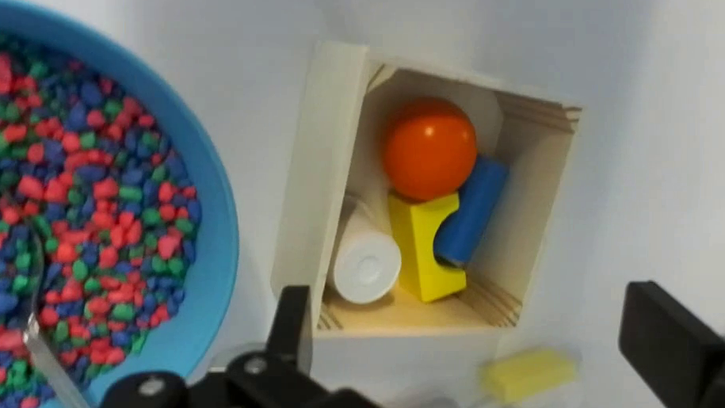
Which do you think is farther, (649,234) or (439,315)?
(649,234)

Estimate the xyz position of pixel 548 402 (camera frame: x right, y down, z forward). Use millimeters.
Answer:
(149, 159, 457)

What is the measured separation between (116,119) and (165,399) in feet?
0.513

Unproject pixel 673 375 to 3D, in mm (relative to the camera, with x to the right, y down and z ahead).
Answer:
(72, 40, 133)

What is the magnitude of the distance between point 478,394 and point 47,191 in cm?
32.0

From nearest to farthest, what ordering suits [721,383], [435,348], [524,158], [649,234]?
[721,383] → [524,158] → [435,348] → [649,234]

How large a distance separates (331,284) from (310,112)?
0.087 m

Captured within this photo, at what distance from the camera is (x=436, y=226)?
0.318 m

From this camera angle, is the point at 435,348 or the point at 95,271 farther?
the point at 435,348

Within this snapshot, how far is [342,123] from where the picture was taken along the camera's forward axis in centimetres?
26.1

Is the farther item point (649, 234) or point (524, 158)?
point (649, 234)

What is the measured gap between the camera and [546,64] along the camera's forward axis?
0.360 meters

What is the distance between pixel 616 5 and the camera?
36.8 centimetres

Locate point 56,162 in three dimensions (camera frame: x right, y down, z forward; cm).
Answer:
(-12.0, -1.6, 22.9)

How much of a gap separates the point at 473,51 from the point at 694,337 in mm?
241

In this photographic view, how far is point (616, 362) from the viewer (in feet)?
1.569

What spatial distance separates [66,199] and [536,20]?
0.270 m

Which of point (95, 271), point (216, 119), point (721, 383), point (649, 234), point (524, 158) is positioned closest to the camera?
point (721, 383)

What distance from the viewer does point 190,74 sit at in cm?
28.0

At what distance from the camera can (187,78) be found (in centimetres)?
28.0

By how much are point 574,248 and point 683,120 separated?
0.398 feet

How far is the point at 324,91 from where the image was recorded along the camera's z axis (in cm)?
28.2

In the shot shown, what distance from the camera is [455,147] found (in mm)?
294
